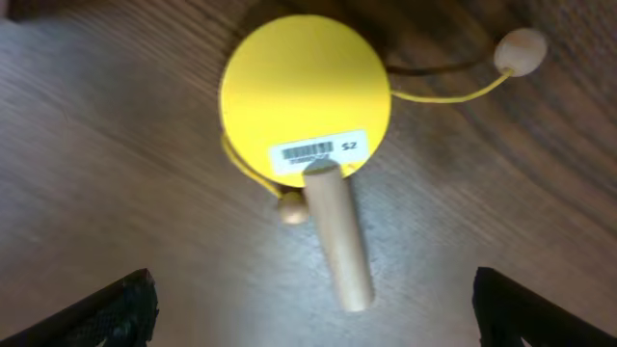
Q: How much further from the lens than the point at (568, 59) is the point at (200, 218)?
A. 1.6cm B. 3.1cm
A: B. 3.1cm
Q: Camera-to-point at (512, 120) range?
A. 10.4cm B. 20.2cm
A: A. 10.4cm
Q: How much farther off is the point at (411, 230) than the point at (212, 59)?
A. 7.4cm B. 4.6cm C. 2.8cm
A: C. 2.8cm
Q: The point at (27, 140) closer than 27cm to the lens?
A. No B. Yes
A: B. Yes
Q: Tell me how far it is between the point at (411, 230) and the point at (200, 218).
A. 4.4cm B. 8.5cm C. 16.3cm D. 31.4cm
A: B. 8.5cm
